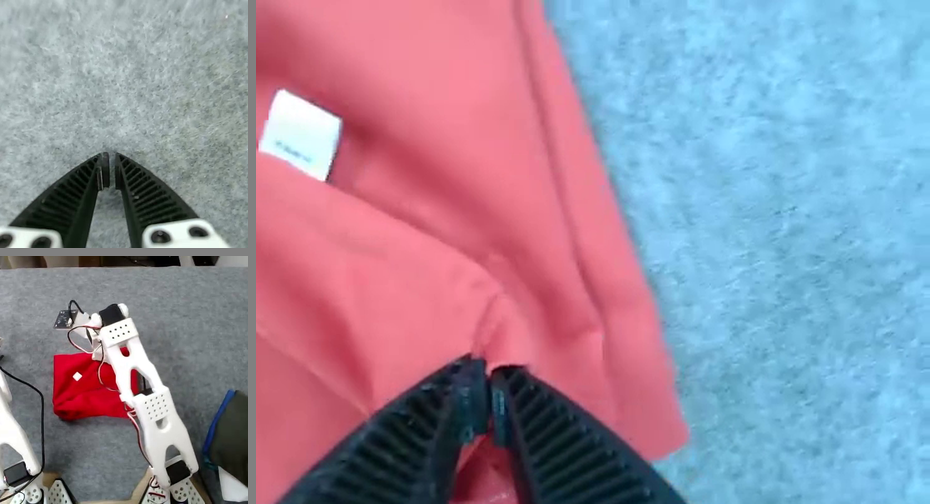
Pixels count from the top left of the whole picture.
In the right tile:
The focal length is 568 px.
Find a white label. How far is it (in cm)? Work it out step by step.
Location: (298, 133)
Endpoints: (287, 164), (316, 105)
Apparent span = sqrt((316 - 287)^2 + (164 - 105)^2) = 66 px
Actual span: about 1.6 cm
Depth = focal length * actual span / apparent span = 568 * 1.6 / 66 = 13.8 cm
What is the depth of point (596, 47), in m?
0.145
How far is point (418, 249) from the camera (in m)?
0.138
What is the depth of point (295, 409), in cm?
14.7
